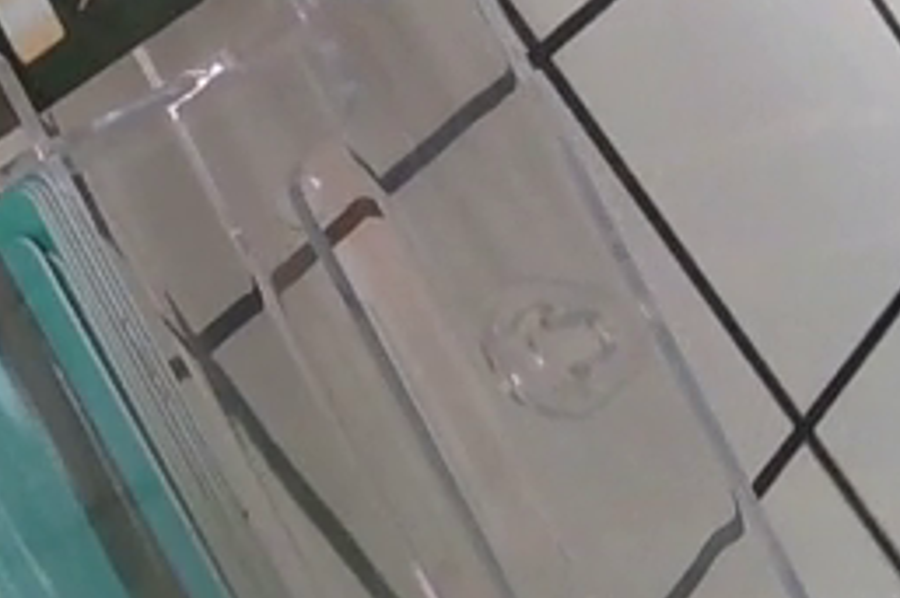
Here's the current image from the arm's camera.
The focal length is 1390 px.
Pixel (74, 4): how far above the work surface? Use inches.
3.1 inches
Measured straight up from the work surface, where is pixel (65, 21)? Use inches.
3.1 inches
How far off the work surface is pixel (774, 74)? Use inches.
0.0 inches
